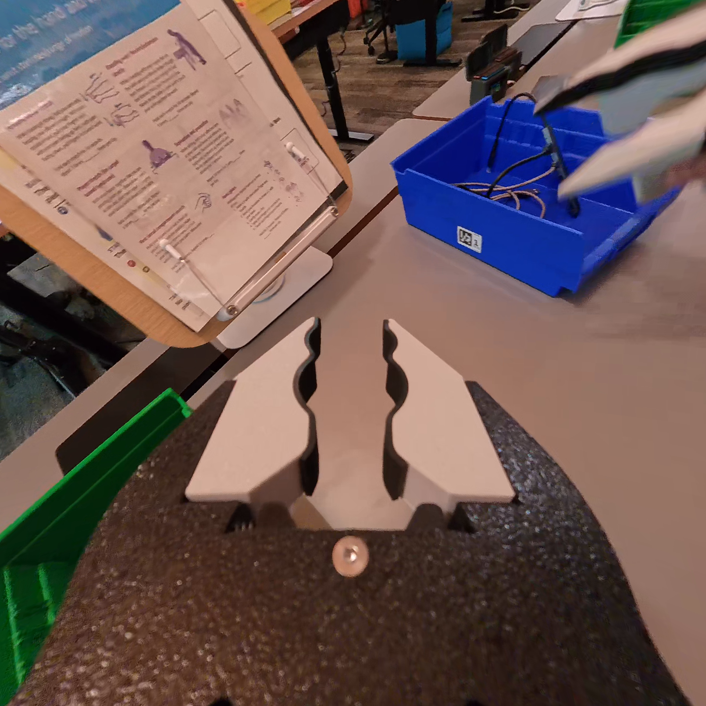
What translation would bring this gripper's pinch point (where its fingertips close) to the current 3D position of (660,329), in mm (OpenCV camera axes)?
(335, -11, 170)

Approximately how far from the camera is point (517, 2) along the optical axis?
3044mm

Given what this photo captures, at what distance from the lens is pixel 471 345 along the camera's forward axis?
36.4cm

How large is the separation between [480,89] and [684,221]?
498mm

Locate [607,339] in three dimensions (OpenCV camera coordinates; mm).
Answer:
(284, -15, 331)

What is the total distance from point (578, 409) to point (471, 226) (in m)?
0.255

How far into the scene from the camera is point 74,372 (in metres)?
1.582

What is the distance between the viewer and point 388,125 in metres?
2.282

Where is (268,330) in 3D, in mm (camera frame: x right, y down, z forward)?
(-129, -35, 454)

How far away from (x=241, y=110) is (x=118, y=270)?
0.221 meters

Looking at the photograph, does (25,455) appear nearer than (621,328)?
No

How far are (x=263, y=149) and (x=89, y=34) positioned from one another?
157 millimetres

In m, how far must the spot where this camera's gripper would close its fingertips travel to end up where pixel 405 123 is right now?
0.773

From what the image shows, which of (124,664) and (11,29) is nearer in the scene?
(124,664)

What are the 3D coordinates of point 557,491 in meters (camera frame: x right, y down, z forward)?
(0.044, 0.030, 0.064)

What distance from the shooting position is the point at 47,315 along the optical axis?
1.871 ft

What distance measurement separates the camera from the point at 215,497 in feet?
0.206

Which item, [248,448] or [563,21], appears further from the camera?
[563,21]

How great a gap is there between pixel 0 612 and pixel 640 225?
0.728m

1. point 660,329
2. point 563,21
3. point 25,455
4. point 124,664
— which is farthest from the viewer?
point 563,21

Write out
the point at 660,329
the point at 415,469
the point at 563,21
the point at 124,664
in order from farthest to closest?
the point at 563,21 > the point at 660,329 > the point at 415,469 > the point at 124,664

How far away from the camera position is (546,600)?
0.045 m

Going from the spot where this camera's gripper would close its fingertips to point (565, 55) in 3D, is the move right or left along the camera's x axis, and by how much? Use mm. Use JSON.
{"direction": "right", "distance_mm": 507}

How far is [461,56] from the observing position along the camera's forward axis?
2.658 m

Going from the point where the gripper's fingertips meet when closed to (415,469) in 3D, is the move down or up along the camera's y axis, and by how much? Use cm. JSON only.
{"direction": "down", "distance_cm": 4.1}

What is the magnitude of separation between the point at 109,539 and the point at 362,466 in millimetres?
283

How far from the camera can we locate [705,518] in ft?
0.781
